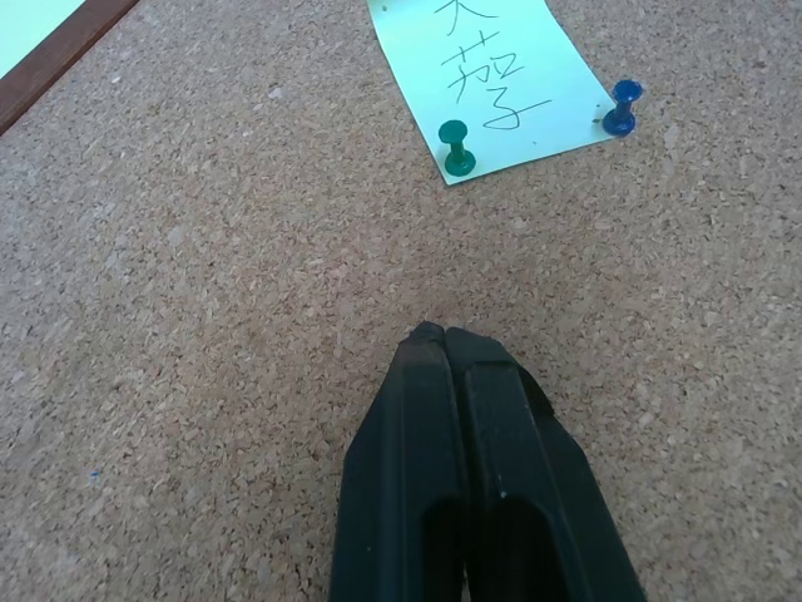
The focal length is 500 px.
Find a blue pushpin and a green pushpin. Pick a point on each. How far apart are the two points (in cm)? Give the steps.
Blue pushpin: at (619, 108), depth ~ 12.1 cm
Green pushpin: at (458, 148), depth ~ 11.9 cm
Offset across the image ~ 4.2 cm
Depth offset = 12.1 - 11.9 = 0.2 cm
Total distance = sqrt(offset across the image**2 + depth offset**2) = sqrt(4.2**2 + 0.2**2) = 4.2 cm
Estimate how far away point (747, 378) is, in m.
0.096
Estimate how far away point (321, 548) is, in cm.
9.2
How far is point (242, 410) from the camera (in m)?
0.106
